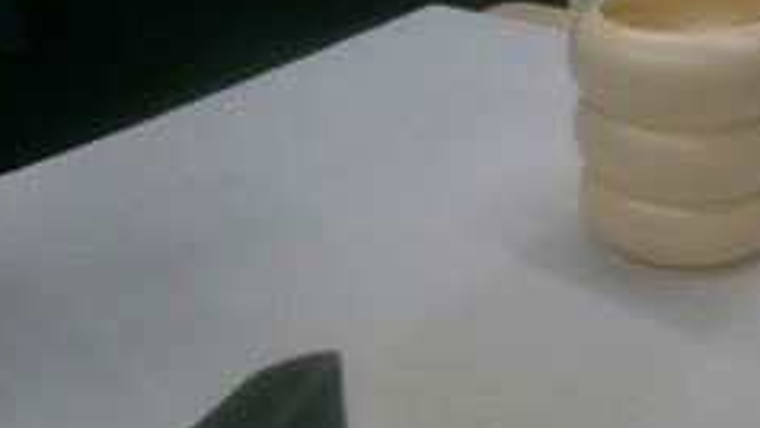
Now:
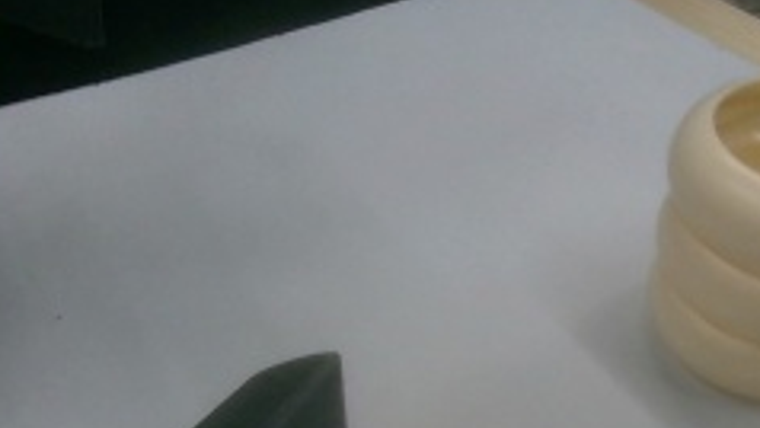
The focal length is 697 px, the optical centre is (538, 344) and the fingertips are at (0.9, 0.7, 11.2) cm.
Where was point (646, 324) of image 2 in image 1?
[587, 236]
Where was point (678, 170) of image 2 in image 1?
[581, 64]
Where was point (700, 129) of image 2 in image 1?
[592, 20]
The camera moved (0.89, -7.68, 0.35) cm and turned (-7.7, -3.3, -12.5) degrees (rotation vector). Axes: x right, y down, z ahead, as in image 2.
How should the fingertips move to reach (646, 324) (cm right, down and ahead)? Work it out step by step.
Same point in image 1: (587, 236)
Lens distortion: small
Without the rotation = (587, 236) rotated by (7.7, 3.3, 12.5) degrees = (663, 155)
Disparity in y = 155 - 324 = -169 px
Pixels from centre = 155 - 344 = -189 px
Depth = (focal length * move down - pixels from centre * move ahead) / disparity = (697 * (-7.68) - (-189) * 0.35) / (-169) = (-5352.96 - (-66.15)) / (-169) = -5286.81 / (-169) = 31.3 cm
Right of the camera = (x - centre x) * depth / focal length = (646 - 538) * 31.3 / 697 = 4.8 cm
Down from the camera = (y - centre y) * depth / focal length = (324 - 344) * 31.3 / 697 = -0.9 cm
Offset = (right, down, depth) - fingertips = (4.8, -0.9, 31.3) - (0.9, 0.7, 11.2) = (3.9, -1.6, 20.1) cm
Would closing now pinch that exact spot? no
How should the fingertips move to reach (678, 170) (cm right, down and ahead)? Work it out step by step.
Same point in image 1: (581, 64)
Lens distortion: small
Without the rotation = (581, 64) rotated by (7.7, 3.3, 12.5) degrees = (700, -32)
Disparity in y = -32 - 170 = -202 px
Pixels from centre = -32 - 344 = -376 px
Depth = (focal length * move down - pixels from centre * move ahead) / disparity = (697 * (-7.68) - (-376) * 0.35) / (-202) = (-5352.96 - (-131.6)) / (-202) = -5221.36 / (-202) = 25.8 cm
Right of the camera = (x - centre x) * depth / focal length = (678 - 538) * 25.8 / 697 = 5.2 cm
Down from the camera = (y - centre y) * depth / focal length = (170 - 344) * 25.8 / 697 = -6.4 cm
Offset = (right, down, depth) - fingertips = (5.2, -6.4, 25.8) - (0.9, 0.7, 11.2) = (4.3, -7.1, 14.6) cm
Would closing now pinch that exact spot? no
